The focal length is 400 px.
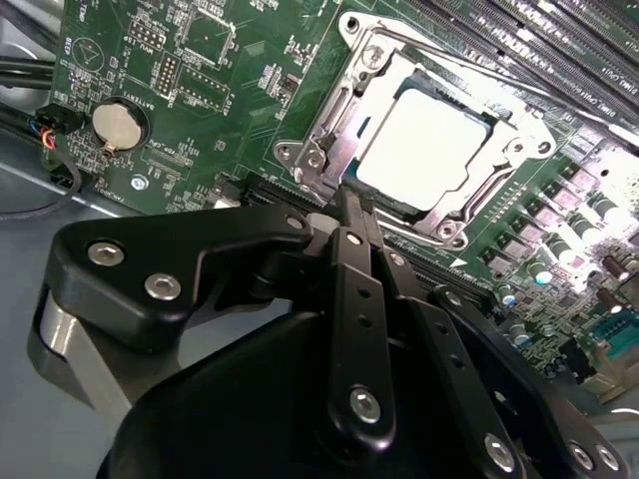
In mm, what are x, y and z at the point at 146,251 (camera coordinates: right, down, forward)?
(-34, 3, 79)

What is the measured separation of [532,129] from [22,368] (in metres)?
0.306

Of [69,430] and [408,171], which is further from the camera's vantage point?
[69,430]

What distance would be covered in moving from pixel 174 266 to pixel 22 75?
0.152 metres

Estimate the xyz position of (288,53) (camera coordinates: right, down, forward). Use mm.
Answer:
(-12, -70, 150)

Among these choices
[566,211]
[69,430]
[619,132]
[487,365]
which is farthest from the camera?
[69,430]

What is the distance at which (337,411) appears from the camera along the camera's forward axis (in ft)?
0.200

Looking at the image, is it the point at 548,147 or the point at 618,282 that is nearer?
the point at 548,147

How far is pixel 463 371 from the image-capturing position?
81 mm

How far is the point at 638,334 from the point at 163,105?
26.0 cm

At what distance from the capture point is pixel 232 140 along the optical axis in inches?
6.67

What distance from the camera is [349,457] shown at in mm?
61

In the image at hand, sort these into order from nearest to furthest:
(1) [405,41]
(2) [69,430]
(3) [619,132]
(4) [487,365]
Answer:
(4) [487,365]
(1) [405,41]
(3) [619,132]
(2) [69,430]

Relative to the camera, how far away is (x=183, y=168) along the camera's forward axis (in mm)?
178

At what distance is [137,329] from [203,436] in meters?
0.023

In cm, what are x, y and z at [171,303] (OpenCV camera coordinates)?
(-2.6, 1.2, 7.1)

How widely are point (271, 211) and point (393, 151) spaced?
70mm

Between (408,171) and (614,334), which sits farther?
(614,334)

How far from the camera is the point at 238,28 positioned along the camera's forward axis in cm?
14.6

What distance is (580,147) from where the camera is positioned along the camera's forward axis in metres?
0.164

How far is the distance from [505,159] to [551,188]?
0.028 m

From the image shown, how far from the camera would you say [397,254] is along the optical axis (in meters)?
0.129

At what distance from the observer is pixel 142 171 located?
0.179 m
